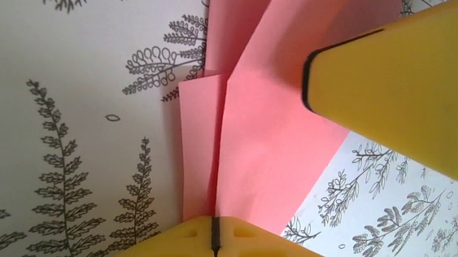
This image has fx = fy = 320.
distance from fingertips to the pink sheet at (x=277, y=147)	33 mm
